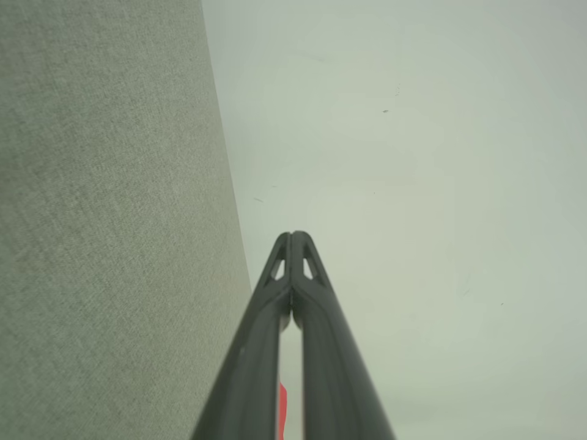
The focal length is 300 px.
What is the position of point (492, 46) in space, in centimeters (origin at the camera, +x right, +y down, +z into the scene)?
(30.2, -26.3, 44.8)

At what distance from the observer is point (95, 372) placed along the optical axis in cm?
17.9

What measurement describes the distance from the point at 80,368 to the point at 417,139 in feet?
1.778

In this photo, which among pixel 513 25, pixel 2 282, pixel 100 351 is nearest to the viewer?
pixel 2 282

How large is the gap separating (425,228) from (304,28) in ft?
1.356

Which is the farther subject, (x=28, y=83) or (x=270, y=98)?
(x=270, y=98)

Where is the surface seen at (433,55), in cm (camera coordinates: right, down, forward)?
(21.9, -25.8, 46.8)

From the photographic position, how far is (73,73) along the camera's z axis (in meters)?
0.165

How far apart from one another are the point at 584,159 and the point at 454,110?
252 mm

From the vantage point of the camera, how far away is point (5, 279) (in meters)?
0.129

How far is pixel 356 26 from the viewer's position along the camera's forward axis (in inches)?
18.24

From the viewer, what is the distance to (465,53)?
0.457 m

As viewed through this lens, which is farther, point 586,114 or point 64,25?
point 586,114

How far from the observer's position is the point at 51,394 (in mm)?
149

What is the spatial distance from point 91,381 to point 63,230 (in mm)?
98

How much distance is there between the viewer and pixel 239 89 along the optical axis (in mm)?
504

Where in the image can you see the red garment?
(282, 409)

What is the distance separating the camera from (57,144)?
15.6cm
